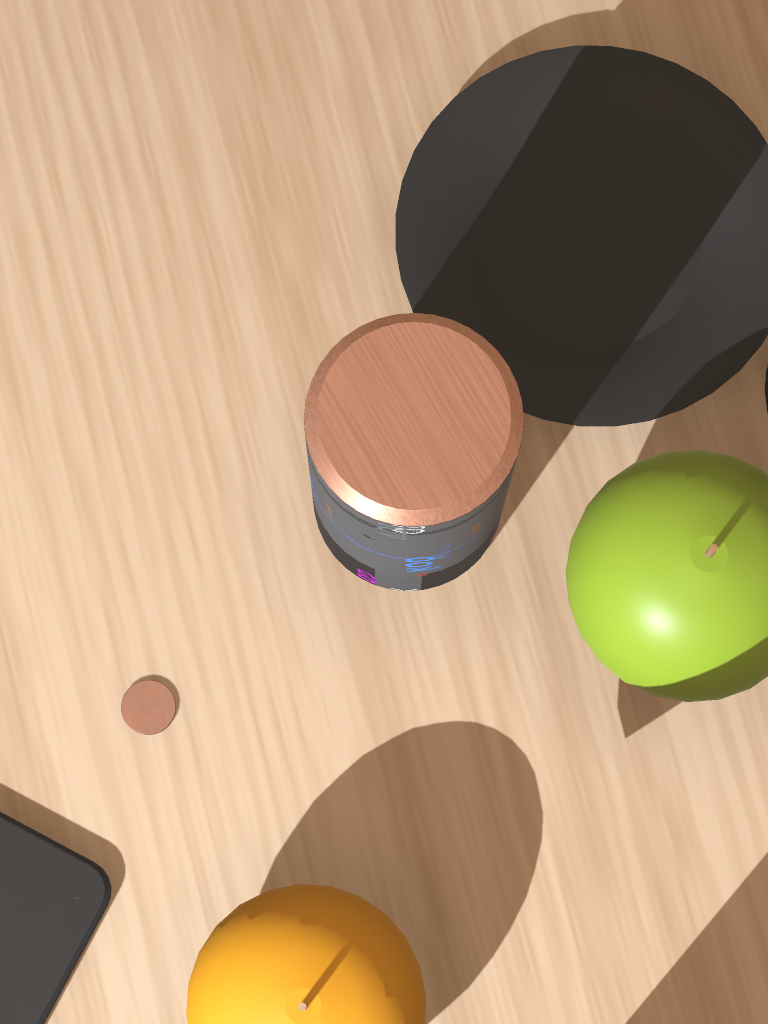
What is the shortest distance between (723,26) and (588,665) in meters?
0.24

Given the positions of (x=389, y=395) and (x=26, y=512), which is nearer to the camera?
(x=389, y=395)

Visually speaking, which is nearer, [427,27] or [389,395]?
[389,395]

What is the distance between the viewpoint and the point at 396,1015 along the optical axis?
0.70m

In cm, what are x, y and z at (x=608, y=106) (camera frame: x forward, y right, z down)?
(81.5, 8.1, -14.6)

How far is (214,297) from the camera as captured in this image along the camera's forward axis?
31.87 inches

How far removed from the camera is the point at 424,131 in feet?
2.70

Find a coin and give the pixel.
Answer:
(148, 707)

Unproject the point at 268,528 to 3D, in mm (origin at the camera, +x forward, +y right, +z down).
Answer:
(793, -40, 6)

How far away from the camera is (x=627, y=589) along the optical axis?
71.8 cm

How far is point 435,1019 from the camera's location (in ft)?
2.49

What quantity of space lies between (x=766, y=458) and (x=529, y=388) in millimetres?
88

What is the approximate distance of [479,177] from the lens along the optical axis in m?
0.81

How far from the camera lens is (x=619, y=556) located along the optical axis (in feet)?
2.37

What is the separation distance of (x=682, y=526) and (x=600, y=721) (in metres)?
0.10

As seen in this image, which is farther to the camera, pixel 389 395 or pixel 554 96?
pixel 554 96

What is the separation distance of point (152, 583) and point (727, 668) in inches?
8.00

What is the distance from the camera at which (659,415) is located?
0.79m
